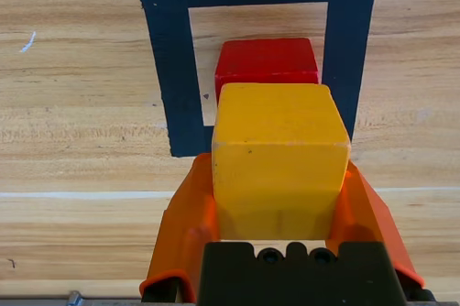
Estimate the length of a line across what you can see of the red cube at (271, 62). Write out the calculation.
Real size: about 4.1 cm
Edge pixels: (215, 70), (315, 56)
Size in pixels = sqrt((315 - 215)^2 + (70 - 56)^2) = 101 px
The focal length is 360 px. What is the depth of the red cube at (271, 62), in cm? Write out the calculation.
Depth = focal length * real size / size in pixels = 360 * 4.1 / 101 = 14.6 cm
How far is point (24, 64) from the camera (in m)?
0.18
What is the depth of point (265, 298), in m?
0.07
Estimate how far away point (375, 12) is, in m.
0.16
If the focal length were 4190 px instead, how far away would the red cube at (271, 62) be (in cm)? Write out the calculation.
Depth = focal length * real size / size in pixels = 4190 * 4.1 / 101 = 170.1 cm
